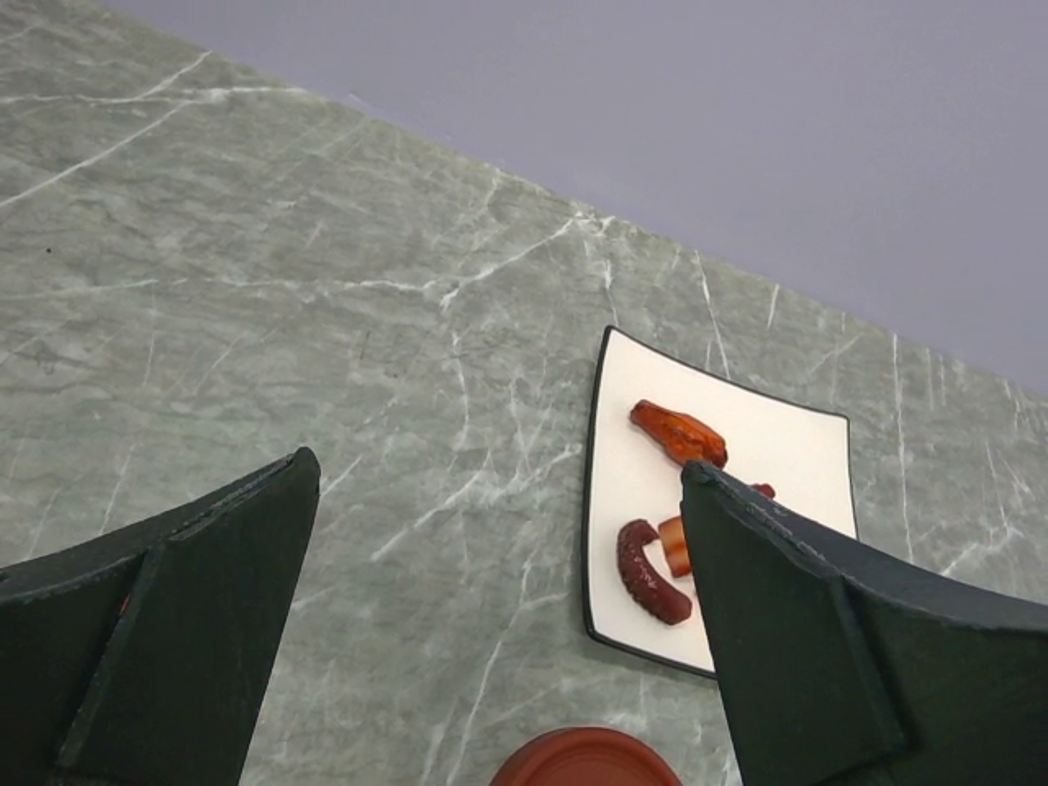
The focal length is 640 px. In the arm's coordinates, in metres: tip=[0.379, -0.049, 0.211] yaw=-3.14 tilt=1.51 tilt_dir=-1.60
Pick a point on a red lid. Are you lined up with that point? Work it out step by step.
Red lid: pixel (565, 757)
Going straight down, the gripper lands at: (338, 657)
Offset right in the image ≈ 0.109 m
Offset up in the image ≈ -0.036 m
Image right, in the arm's axes = (cos(yaw), sin(yaw)) = (cos(-3.14), sin(-3.14)) = (-1.000, -0.002)
Image up, in the arm's axes = (-sin(yaw), cos(yaw)) = (0.002, -1.000)
Move = offset right · image right + offset up · image up = 0.109 · (-1.000, -0.002) + (-0.036) · (0.002, -1.000) = (-0.109, 0.036) m
Target = tip + move = (0.379, -0.049) + (-0.109, 0.036) = (0.270, -0.013) m
Length of the move = √((-0.109)² + 0.036²) = 0.115 m
Lined up (within 0.02 m)? 0.115 ≥ 0.02, so no
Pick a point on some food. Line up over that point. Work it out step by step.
Food: pixel (660, 598)
Going straight down, the gripper lands at: (338, 657)
Offset right in the image ≈ 0.161 m
Offset up in the image ≈ 0.043 m
Image right, in the arm's axes = (cos(yaw), sin(yaw)) = (cos(-3.14), sin(-3.14)) = (-1.000, -0.002)
Image up, in the arm's axes = (-sin(yaw), cos(yaw)) = (0.002, -1.000)
Move = offset right · image right + offset up · image up = 0.161 · (-1.000, -0.002) + 0.043 · (0.002, -1.000) = (-0.161, -0.043) m
Target = tip + move = (0.379, -0.049) + (-0.161, -0.043) = (0.218, -0.092) m
Length of the move = √((-0.161)² + (-0.043)²) = 0.167 m
Lined up before the move (within 0.02 m)? 0.167 ≥ 0.02, so no
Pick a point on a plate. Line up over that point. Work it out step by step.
Plate: pixel (788, 446)
Going straight down, the gripper lands at: (338, 657)
Offset right in the image ≈ 0.289 m
Offset up in the image ≈ 0.173 m
Image right, in the arm's axes = (cos(yaw), sin(yaw)) = (cos(-3.14), sin(-3.14)) = (-1.000, -0.002)
Image up, in the arm's axes = (-sin(yaw), cos(yaw)) = (0.002, -1.000)
Move = offset right · image right + offset up · image up = 0.289 · (-1.000, -0.002) + 0.173 · (0.002, -1.000) = (-0.289, -0.174) m
Target = tip + move = (0.379, -0.049) + (-0.289, -0.174) = (0.090, -0.223) m
Length of the move = √((-0.289)² + (-0.174)²) = 0.337 m
Lined up before the move (within 0.02 m)? 0.337 ≥ 0.02, so no
